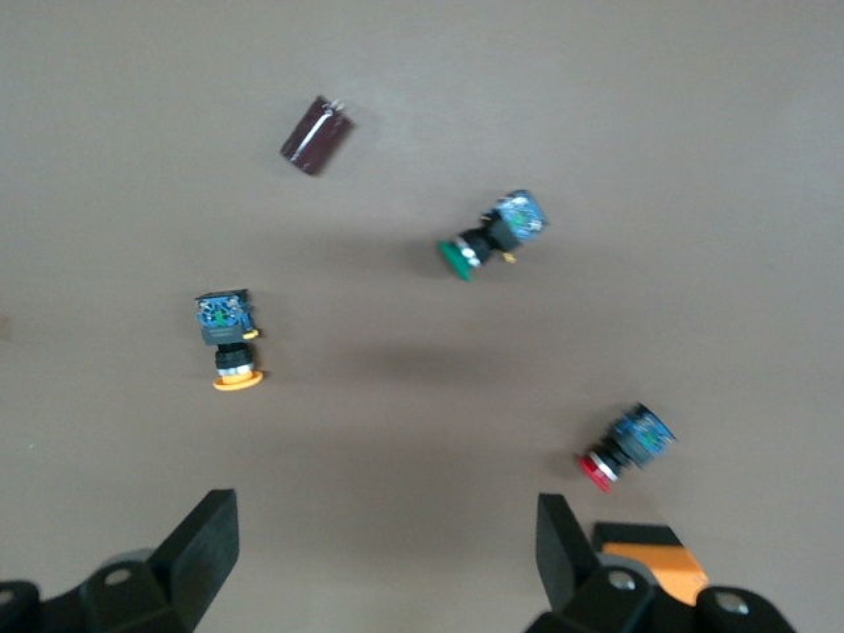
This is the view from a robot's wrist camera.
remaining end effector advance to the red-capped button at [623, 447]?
approximately 10.3 in
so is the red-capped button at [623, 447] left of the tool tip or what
no
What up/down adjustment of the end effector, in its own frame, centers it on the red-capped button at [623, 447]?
3.2 in down
